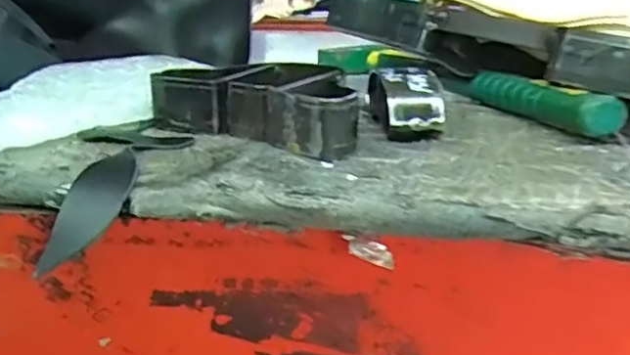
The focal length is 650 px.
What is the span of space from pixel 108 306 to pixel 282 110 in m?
0.134

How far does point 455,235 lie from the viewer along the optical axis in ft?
0.905

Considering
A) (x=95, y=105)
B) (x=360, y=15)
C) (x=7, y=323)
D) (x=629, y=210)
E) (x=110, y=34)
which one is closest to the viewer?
(x=629, y=210)

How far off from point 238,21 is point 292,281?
0.283m

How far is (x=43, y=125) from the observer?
14.34 inches

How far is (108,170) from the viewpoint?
12.32 inches

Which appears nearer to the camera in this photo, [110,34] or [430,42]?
[430,42]

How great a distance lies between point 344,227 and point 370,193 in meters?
0.020

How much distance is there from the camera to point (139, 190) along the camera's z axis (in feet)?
1.006

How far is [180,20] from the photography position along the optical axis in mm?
538

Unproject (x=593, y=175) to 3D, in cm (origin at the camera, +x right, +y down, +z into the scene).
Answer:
(13.1, -0.1, 30.8)

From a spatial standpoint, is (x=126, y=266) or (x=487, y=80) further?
(x=487, y=80)

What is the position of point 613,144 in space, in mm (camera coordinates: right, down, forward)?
(168, -19, 368)

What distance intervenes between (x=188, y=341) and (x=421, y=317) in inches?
4.76

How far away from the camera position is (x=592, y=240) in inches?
10.31

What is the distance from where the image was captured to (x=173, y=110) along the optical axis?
0.397 metres

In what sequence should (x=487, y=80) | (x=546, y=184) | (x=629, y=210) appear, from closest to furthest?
1. (x=629, y=210)
2. (x=546, y=184)
3. (x=487, y=80)

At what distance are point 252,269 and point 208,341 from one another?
0.051 m

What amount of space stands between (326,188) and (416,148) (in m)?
0.081

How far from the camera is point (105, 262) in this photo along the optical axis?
0.324 meters

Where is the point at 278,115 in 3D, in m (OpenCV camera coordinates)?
(-0.020, -0.033, 0.350)

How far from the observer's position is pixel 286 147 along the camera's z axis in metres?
0.351

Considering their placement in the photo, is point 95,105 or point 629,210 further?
point 95,105
